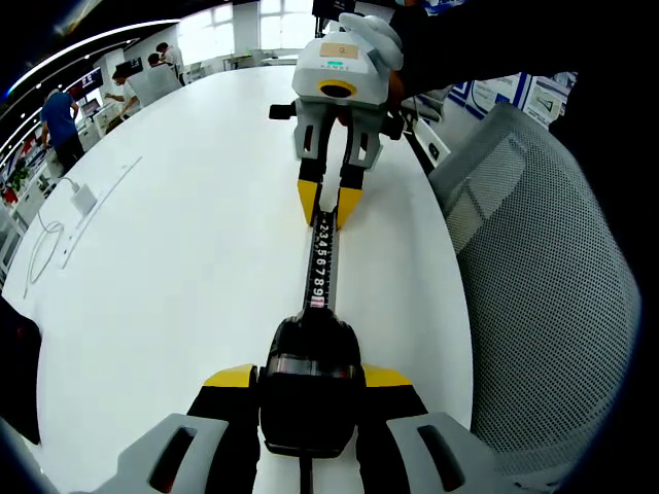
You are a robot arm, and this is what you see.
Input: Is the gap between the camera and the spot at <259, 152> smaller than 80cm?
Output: yes
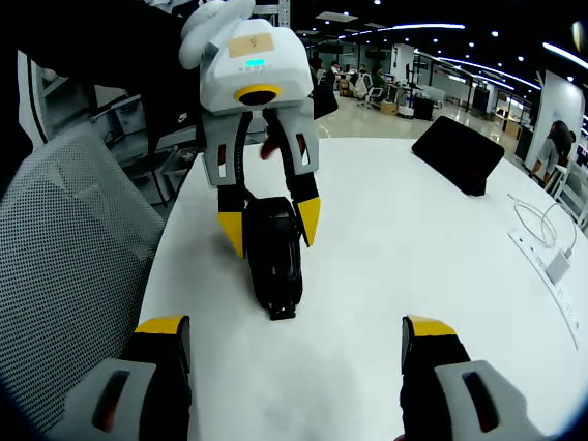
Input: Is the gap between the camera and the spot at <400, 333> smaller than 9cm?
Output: no
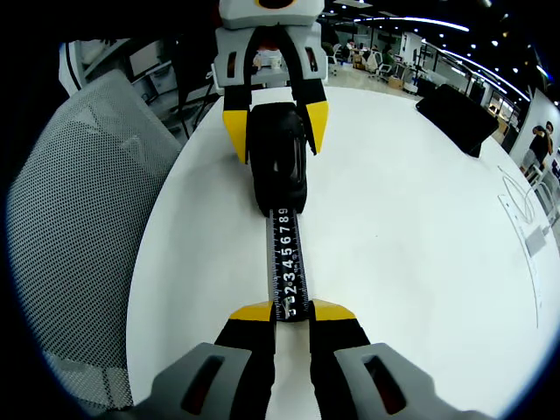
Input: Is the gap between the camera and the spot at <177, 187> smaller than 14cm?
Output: no
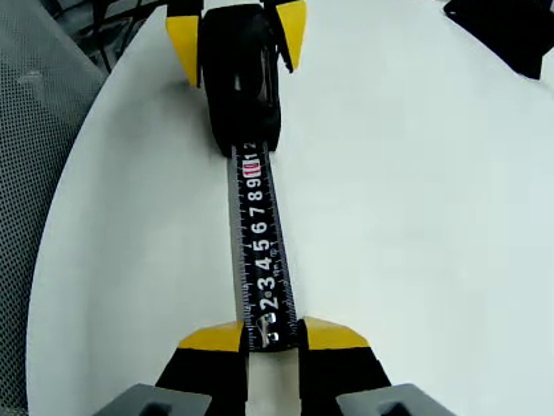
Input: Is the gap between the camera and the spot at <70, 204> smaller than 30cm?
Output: yes
